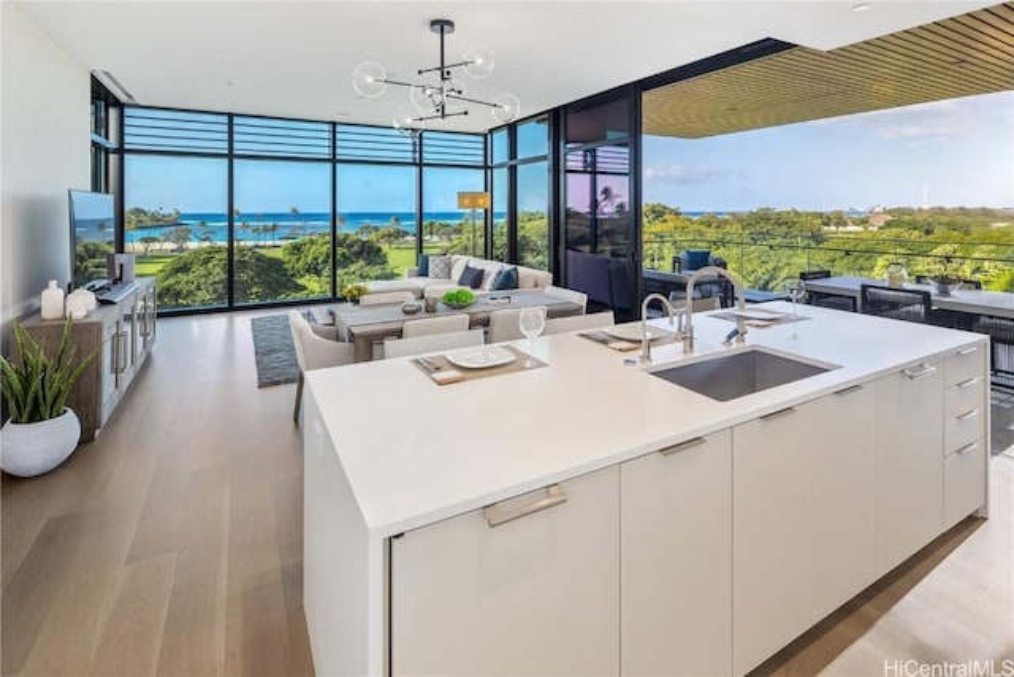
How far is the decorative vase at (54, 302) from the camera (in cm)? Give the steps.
Edge pixels: (53, 279), (53, 320)
Actual size ≈ 27.6 cm
Size in the image = 320 - 279 = 41 px
Focal length ≈ 530 px
Depth = focal length * actual size / size in the image = 530 * 27.6 / 41 = 356.8 cm
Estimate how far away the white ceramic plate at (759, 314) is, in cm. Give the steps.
Edge pixels: (733, 312), (785, 317)
Actual size ≈ 27.8 cm
Size in the image = sqrt((785 - 733)^2 + (317 - 312)^2) = 52 px
Depth = focal length * actual size / size in the image = 530 * 27.8 / 52 = 283.3 cm
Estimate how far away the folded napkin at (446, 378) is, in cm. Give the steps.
Edge pixels: (429, 377), (463, 376)
Actual size ≈ 11.8 cm
Size in the image = sqrt((463 - 429)^2 + (377 - 376)^2) = 34 px
Depth = focal length * actual size / size in the image = 530 * 11.8 / 34 = 183.9 cm
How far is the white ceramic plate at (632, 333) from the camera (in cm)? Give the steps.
Edge pixels: (603, 332), (670, 332)
Actual size ≈ 31.1 cm
Size in the image = 670 - 603 = 67 px
Depth = focal length * actual size / size in the image = 530 * 31.1 / 67 = 246.0 cm
